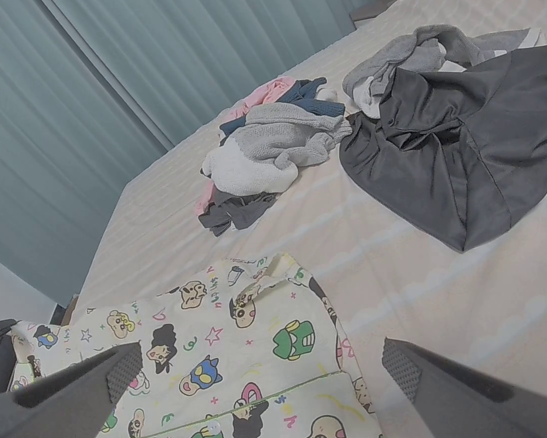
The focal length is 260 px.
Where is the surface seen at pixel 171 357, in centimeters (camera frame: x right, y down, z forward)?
(-13.3, 18.5, 30.2)

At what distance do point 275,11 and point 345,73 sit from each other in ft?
2.860

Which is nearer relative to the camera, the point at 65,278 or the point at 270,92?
the point at 270,92

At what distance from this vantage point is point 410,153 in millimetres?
329

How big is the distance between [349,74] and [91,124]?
4.517 feet

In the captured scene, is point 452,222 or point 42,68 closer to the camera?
point 452,222

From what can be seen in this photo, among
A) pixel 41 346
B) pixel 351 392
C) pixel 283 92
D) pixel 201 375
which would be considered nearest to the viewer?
pixel 351 392

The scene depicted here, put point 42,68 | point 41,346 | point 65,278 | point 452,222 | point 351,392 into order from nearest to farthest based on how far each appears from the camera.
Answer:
point 351,392, point 452,222, point 41,346, point 42,68, point 65,278

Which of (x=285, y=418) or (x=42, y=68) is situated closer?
(x=285, y=418)

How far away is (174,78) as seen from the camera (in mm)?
1205

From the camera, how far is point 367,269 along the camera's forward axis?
26.9 centimetres

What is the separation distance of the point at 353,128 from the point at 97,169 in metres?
1.499

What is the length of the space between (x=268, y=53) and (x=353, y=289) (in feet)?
4.717

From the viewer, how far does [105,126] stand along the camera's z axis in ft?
3.988

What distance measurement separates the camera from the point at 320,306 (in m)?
0.260

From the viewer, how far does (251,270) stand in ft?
1.103

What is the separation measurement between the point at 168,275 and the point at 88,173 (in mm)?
1323

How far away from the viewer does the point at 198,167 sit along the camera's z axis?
2.568 feet

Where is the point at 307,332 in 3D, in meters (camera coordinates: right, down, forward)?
(0.035, 0.114, 0.248)

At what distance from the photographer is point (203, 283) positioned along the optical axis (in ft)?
1.178

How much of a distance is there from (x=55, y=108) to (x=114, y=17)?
58.7 centimetres

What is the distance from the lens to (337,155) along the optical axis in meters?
0.437

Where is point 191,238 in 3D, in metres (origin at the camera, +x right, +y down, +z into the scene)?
(-0.165, 0.040, 0.502)
